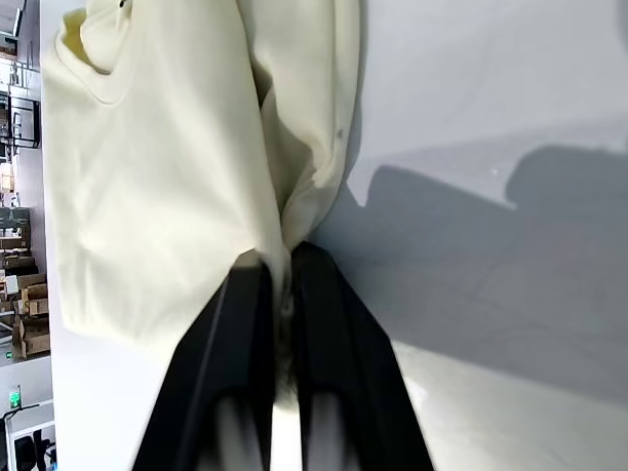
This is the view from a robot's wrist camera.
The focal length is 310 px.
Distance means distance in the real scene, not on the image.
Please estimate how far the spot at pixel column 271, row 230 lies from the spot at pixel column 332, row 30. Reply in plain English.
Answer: The straight-line distance between the spot at pixel column 271, row 230 and the spot at pixel column 332, row 30 is 5.2cm.
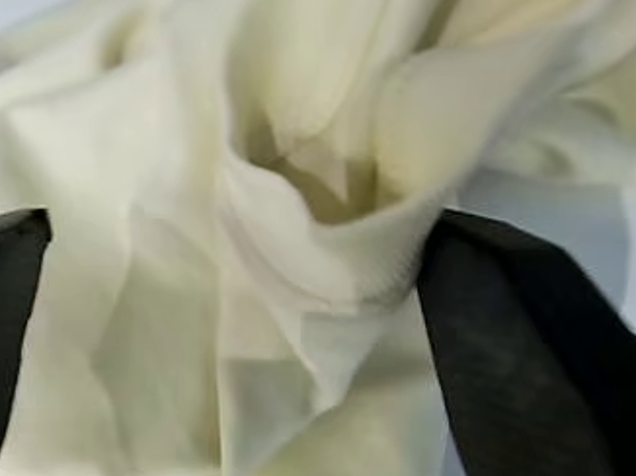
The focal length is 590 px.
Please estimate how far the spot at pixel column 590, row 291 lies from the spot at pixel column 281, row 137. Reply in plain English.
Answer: The straight-line distance between the spot at pixel column 590, row 291 and the spot at pixel column 281, row 137 is 5.0cm.
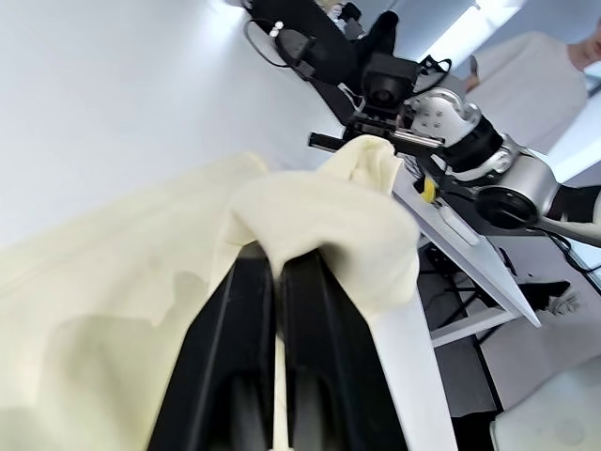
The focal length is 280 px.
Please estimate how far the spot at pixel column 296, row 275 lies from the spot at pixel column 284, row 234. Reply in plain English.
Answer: The straight-line distance between the spot at pixel column 296, row 275 and the spot at pixel column 284, row 234 is 1.4cm.
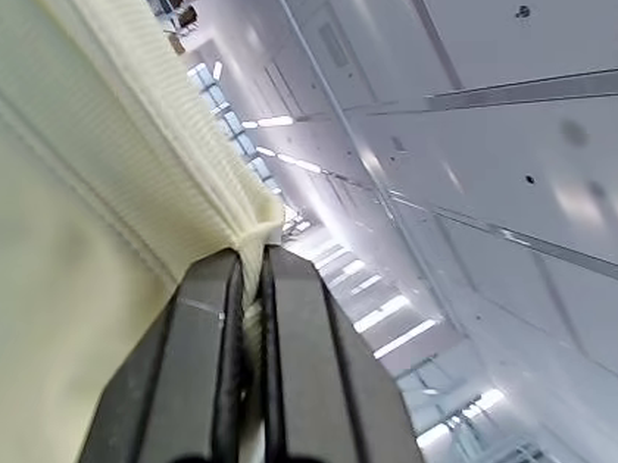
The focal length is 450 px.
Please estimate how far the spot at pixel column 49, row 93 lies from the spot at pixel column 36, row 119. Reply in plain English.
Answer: The straight-line distance between the spot at pixel column 49, row 93 and the spot at pixel column 36, row 119 is 0.6cm.
